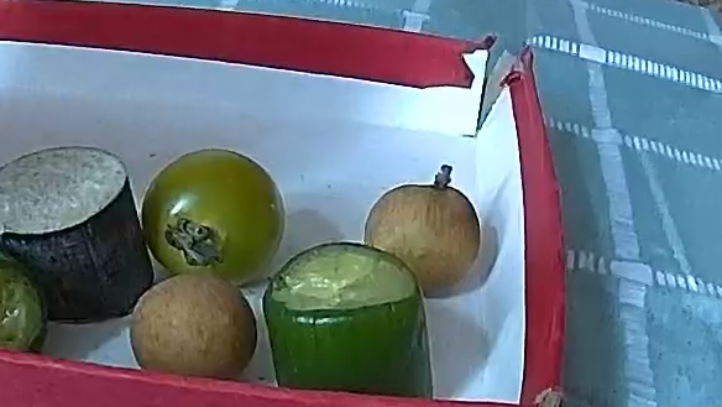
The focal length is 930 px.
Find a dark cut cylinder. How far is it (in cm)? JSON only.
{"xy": [63, 218], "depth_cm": 19.9}
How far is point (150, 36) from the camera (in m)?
0.31
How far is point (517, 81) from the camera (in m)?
0.29
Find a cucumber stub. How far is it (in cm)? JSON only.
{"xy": [344, 307], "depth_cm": 17.7}
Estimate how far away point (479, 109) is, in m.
0.30
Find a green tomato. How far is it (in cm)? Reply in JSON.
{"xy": [214, 212], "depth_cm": 21.3}
